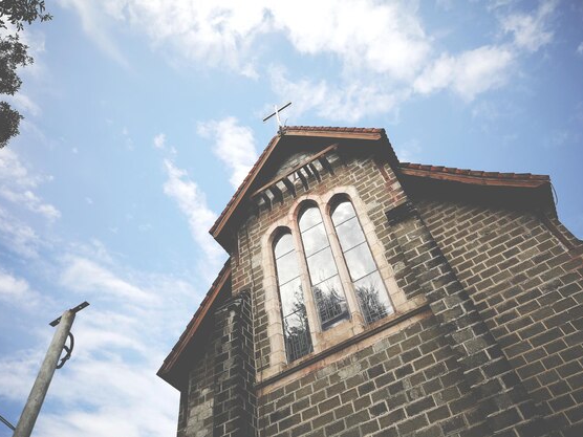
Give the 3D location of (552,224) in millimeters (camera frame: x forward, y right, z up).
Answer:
(5449, 3806, -90)

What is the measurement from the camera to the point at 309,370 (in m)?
5.52

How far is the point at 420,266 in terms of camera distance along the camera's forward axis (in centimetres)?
513

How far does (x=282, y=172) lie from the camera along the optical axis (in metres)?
9.44

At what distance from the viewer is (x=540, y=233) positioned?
17.8ft

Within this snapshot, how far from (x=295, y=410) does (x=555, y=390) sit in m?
3.16

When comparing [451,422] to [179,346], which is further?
[179,346]

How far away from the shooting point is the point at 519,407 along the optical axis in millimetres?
3529

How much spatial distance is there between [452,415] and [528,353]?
121cm

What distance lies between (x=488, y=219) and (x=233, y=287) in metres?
4.95

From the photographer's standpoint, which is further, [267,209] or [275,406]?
[267,209]

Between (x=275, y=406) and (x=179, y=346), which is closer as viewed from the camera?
(x=275, y=406)

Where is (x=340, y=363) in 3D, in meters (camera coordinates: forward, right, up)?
(5.32, 0.70, -2.07)

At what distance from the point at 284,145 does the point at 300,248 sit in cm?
366

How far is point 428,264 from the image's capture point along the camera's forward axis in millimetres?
5090

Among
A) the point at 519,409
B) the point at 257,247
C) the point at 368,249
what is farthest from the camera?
the point at 257,247

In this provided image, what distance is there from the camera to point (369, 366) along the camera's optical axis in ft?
16.5

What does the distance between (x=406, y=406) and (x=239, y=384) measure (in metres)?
2.41

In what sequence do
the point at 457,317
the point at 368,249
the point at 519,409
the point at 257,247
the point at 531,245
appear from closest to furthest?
the point at 519,409 < the point at 457,317 < the point at 531,245 < the point at 368,249 < the point at 257,247

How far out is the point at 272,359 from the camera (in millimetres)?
6015

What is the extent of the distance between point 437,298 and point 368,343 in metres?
1.21

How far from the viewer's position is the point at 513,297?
496 cm

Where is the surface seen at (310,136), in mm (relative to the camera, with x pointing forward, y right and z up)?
(9299, 483, 2051)
